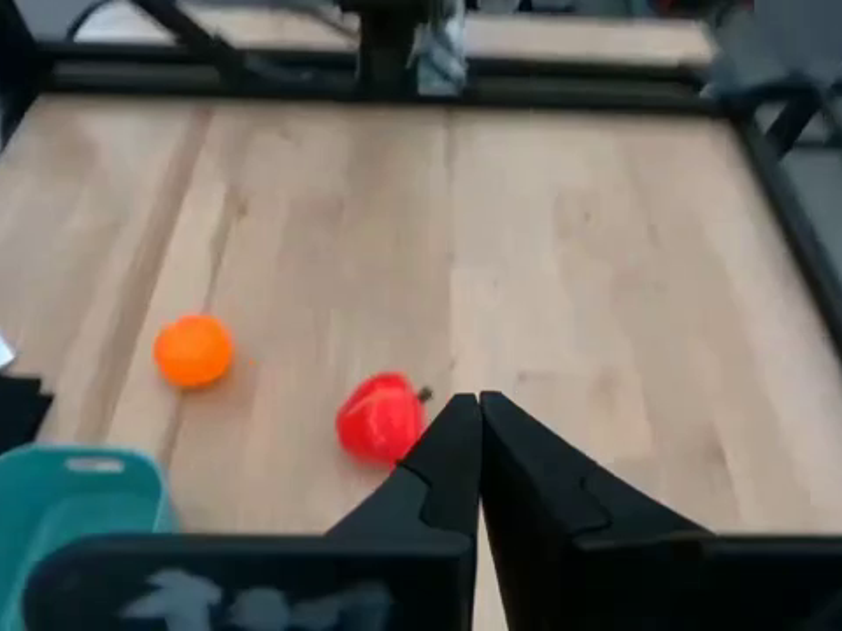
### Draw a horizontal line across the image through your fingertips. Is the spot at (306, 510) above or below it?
Below.

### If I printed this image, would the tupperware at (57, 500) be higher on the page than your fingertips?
No.

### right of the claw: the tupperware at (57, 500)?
No.

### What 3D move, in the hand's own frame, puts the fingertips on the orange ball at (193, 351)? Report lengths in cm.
16.2 left, 9.8 down, 25.3 forward

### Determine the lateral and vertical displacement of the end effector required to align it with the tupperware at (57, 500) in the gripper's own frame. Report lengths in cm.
23.1 left, 16.7 down

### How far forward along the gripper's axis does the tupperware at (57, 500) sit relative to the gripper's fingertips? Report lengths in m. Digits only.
0.185

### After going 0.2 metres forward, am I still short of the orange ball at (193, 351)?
Yes.

